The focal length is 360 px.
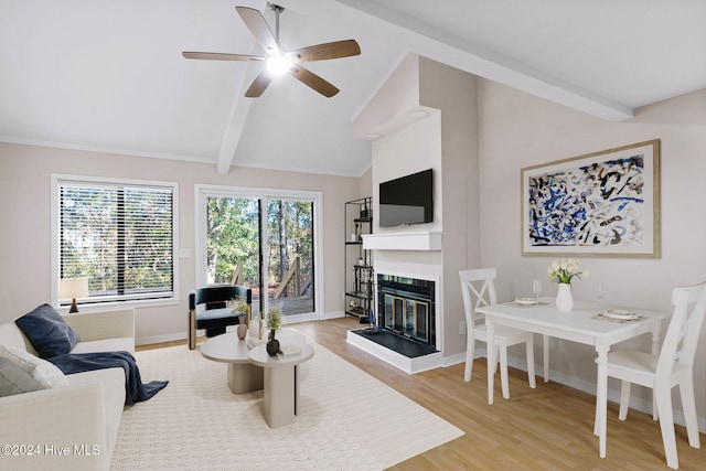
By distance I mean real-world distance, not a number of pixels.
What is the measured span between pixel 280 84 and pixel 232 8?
42.7 inches

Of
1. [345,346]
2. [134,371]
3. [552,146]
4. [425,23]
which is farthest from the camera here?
[345,346]

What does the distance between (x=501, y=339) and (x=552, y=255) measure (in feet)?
3.28

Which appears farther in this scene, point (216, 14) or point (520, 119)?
point (520, 119)

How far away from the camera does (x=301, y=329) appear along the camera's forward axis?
518 centimetres

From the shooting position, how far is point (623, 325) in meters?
2.16

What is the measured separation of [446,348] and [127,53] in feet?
13.3

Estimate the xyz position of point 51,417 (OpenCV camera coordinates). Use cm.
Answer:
(-127, 76, 149)

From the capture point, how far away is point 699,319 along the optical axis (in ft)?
6.81

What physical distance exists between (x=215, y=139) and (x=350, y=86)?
1.83m

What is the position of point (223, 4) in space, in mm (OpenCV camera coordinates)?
(-1020, -1814, 2793)

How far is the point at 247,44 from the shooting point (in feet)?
10.5

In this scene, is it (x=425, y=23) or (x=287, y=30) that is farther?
(x=287, y=30)

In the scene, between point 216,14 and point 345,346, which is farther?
point 345,346

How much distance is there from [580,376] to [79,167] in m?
5.66

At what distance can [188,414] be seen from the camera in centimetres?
264

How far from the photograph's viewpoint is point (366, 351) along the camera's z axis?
4.10m

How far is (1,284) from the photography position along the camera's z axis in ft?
12.4

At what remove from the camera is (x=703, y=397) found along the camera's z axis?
2379 mm

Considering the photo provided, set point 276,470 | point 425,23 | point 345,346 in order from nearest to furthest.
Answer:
point 425,23 → point 276,470 → point 345,346

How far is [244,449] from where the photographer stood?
7.21ft

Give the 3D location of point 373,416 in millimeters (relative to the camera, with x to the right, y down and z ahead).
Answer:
(150, 1326, 2602)

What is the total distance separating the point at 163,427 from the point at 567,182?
372 cm
